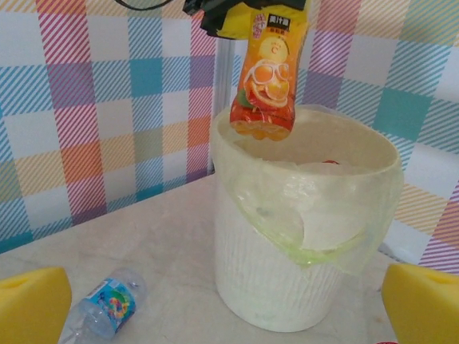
[request] Does the orange-label bottle at (268,75) lie on the left-hand or right-hand side of the gripper?
[reply] Right
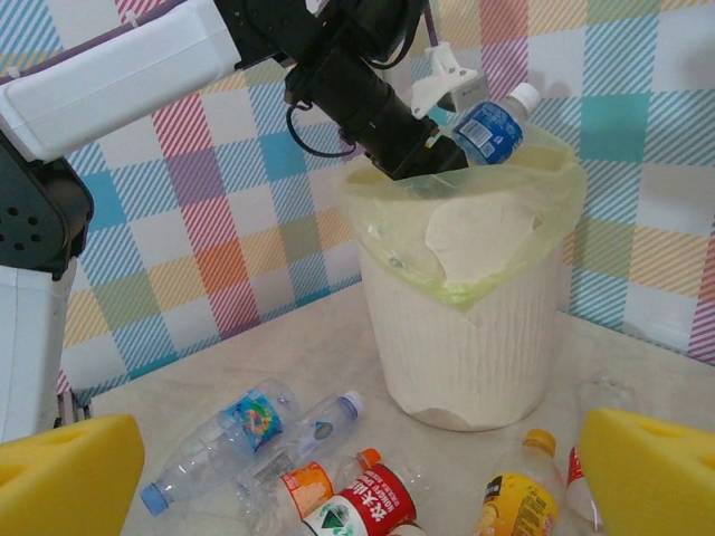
[request] Does the blue-labelled bottle at (489,128) lie on the left-hand or right-hand side of the gripper?
[reply] Right
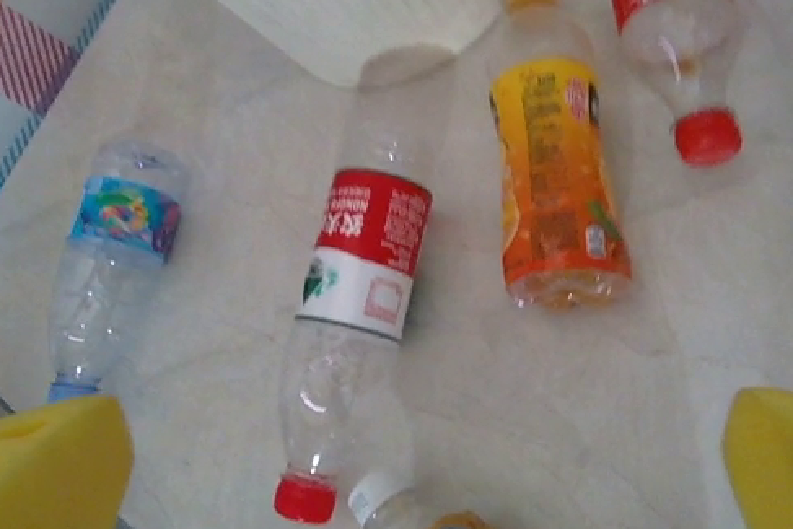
[request] Does the red-label bottle at (365,272) lie on the left-hand or right-hand side of the gripper?
[reply] Left
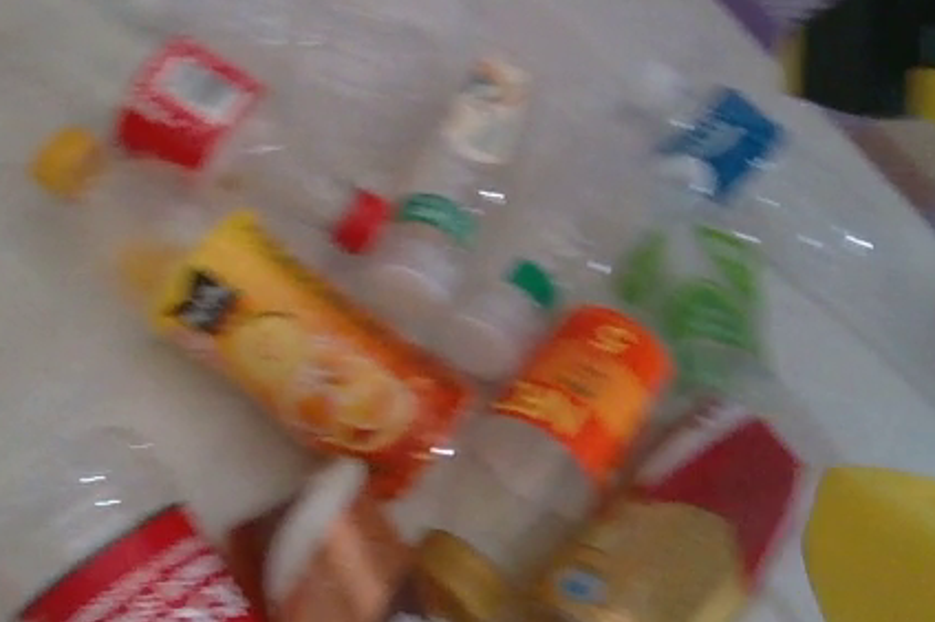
[request] Does the red-labelled bottle at (146,607) lie on the left-hand or right-hand side of the gripper?
[reply] Left
